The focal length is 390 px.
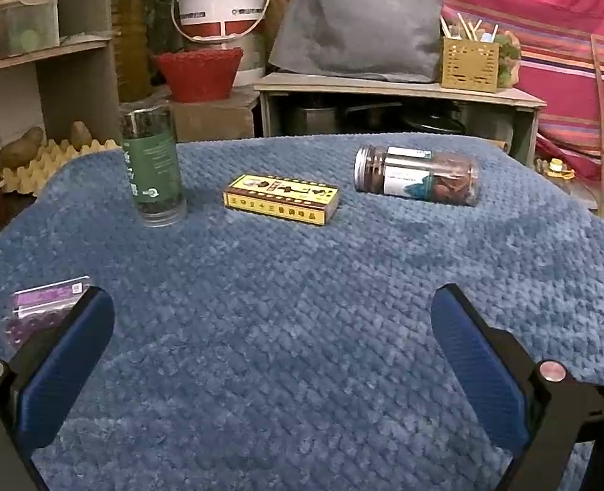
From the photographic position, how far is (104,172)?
1.670ft

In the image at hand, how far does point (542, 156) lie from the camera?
129.1 cm

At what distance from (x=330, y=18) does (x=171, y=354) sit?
3.133 feet

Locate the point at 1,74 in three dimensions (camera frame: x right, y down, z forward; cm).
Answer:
(-73.6, -39.0, 67.0)

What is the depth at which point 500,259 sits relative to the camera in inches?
13.21

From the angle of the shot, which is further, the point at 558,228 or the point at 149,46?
the point at 149,46

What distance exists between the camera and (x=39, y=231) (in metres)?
0.37

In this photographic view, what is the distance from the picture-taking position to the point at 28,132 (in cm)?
76.5

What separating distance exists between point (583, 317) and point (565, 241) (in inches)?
4.93

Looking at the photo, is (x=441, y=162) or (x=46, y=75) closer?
(x=441, y=162)

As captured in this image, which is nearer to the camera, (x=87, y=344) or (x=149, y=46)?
(x=87, y=344)

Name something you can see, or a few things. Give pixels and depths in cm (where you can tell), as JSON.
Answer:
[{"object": "tall green jar", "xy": [153, 165], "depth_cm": 36.5}, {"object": "blue-covered table", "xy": [271, 347], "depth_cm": 25.9}, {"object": "white bucket", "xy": [220, 2], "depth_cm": 92.8}, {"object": "yellow carton", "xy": [281, 200], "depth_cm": 40.9}, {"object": "small purple packet", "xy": [44, 307], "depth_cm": 26.0}, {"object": "low cabinet", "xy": [396, 96]}]

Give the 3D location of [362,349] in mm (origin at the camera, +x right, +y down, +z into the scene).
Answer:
(42, 71, 255)

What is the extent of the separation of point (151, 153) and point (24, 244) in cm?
18.2

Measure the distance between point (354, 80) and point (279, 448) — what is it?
3.059ft

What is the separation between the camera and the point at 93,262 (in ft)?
1.10

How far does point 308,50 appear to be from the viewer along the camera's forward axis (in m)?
1.02

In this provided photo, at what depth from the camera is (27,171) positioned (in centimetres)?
70.0
